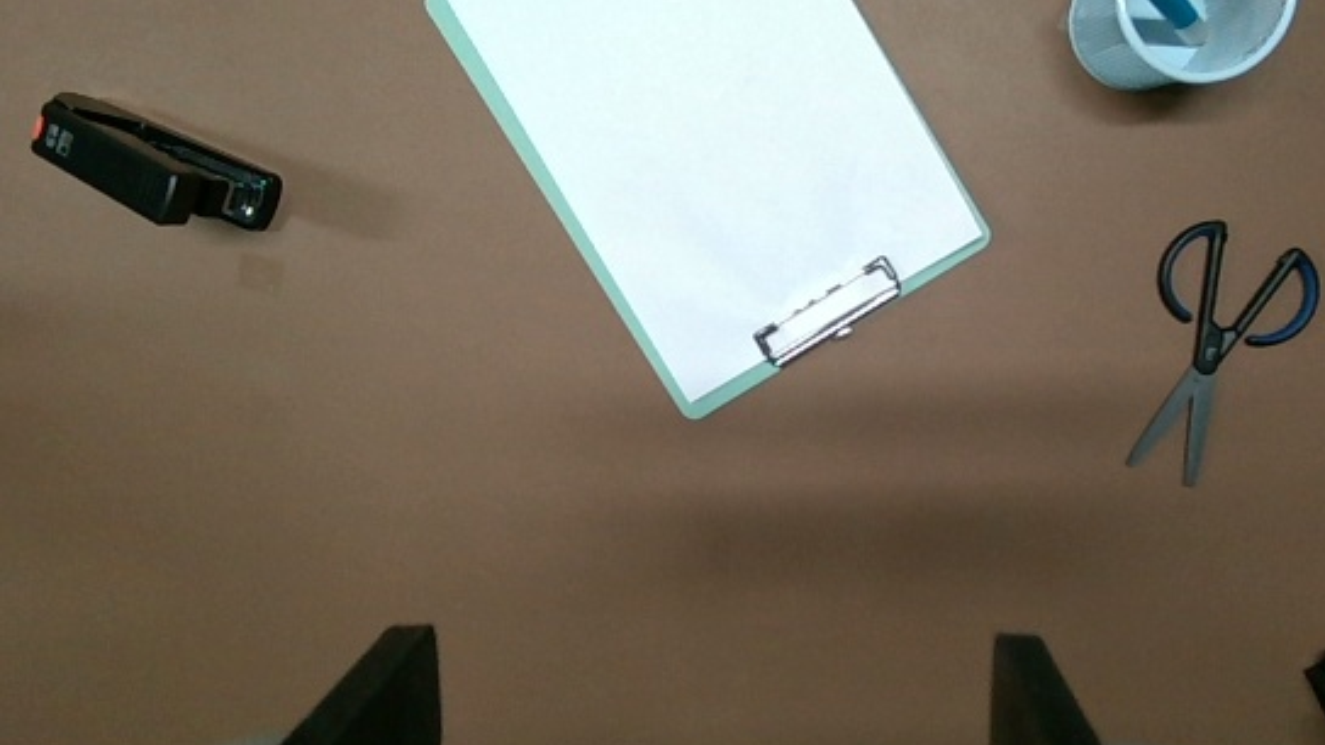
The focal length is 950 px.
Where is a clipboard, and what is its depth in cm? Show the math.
Pixel: (707, 91)
Opposite edges: (553, 211), (860, 17)
Apparent span = sqrt((860 - 553)^2 + (211 - 17)^2) = 363 px
Physical span: about 22.2 cm
Distance from the camera = focal length * physical span / apparent span = 950 * 22.2 / 363 = 58.1 cm
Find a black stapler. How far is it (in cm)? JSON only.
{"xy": [152, 164], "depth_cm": 50.9}
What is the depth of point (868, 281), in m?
0.579
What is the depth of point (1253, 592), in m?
0.595
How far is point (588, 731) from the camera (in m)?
0.623
